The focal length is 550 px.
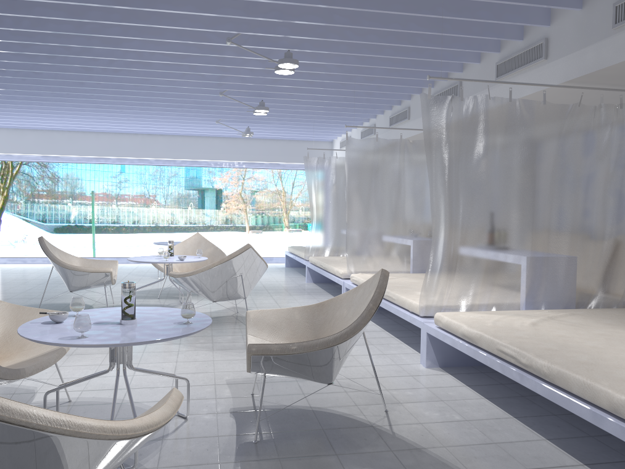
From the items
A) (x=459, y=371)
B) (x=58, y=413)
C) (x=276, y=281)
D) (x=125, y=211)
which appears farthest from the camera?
(x=125, y=211)

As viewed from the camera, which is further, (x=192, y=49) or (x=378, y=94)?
(x=378, y=94)

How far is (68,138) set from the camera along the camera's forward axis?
32.8 ft

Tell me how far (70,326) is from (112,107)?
6.09 m

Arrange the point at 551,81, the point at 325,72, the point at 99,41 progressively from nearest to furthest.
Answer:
the point at 551,81 → the point at 99,41 → the point at 325,72

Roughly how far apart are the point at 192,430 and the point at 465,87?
4202 millimetres

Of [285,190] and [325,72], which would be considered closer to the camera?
[325,72]

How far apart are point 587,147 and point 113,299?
4.87m

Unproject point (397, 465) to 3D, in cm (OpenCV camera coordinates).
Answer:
(35, 96, 228)

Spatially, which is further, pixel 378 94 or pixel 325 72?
pixel 378 94

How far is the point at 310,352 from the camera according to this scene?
7.83 feet

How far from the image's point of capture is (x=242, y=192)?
40.7 feet

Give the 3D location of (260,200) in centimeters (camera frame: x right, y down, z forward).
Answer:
(-118, -77, 1250)

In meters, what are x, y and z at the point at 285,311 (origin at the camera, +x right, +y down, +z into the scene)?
(-0.16, 0.45, 3.22)

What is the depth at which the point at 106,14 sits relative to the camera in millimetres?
4115

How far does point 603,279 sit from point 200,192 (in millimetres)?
9500

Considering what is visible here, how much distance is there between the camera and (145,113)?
8205 millimetres

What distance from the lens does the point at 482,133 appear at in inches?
148

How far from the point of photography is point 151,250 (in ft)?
39.6

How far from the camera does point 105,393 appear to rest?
3111mm

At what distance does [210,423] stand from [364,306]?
96 centimetres

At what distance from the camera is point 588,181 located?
3943 millimetres

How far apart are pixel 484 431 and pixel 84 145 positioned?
30.6ft
